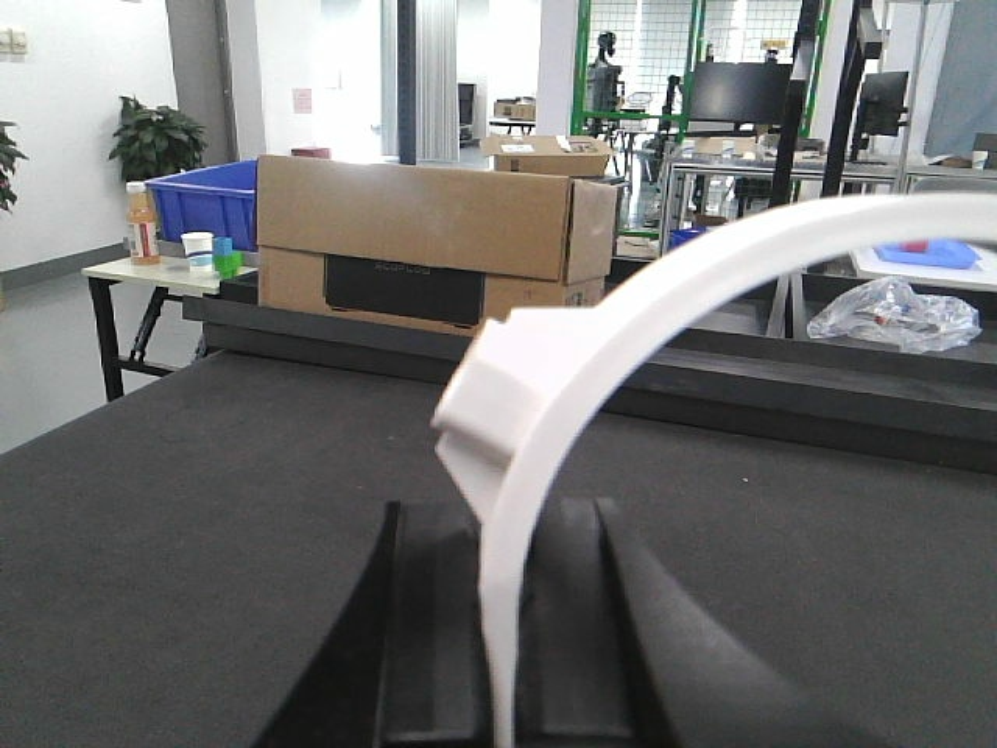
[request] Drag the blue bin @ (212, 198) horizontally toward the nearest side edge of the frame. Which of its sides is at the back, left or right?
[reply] Right.
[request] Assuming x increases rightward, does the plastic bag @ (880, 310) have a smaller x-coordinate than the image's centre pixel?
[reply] No.
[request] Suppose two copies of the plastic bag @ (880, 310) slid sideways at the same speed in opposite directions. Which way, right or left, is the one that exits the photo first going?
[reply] Right.
